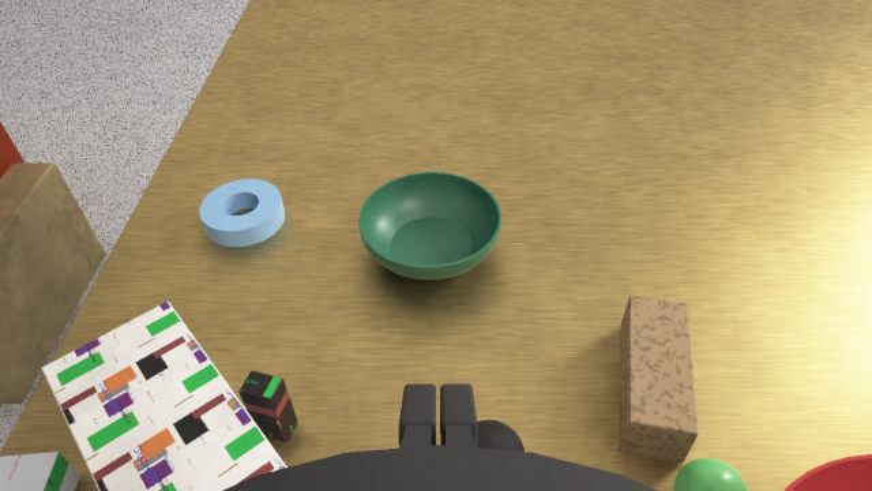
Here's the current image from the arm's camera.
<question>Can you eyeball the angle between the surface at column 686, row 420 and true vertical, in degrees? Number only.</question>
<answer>90</answer>
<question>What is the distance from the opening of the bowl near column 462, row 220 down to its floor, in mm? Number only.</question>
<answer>33</answer>
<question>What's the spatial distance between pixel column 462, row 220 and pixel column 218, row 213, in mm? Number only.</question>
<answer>213</answer>
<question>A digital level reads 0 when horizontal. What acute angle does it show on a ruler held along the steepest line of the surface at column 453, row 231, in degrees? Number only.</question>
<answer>0</answer>
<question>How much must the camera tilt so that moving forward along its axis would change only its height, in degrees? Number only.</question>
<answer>46</answer>
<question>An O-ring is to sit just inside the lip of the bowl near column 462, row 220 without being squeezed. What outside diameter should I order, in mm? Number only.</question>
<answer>112</answer>
